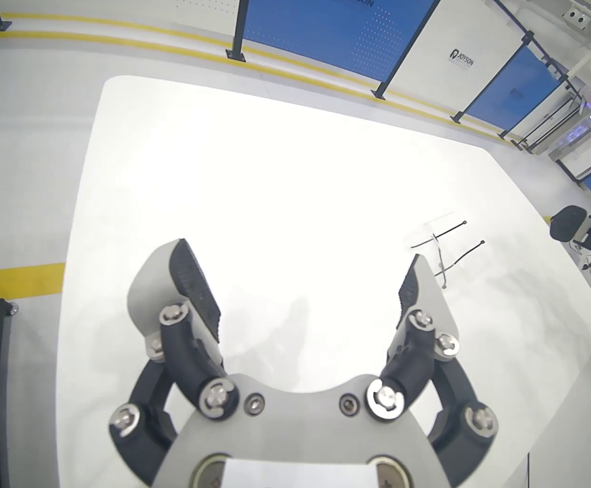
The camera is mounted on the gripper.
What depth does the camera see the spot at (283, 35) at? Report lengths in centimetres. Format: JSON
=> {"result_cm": 175.0}
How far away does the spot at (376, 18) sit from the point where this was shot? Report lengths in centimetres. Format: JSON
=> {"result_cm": 174.1}
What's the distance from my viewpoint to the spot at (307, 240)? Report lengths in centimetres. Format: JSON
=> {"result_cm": 25.2}
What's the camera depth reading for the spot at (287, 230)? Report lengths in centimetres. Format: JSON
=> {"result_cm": 24.9}
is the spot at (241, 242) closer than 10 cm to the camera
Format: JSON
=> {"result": false}
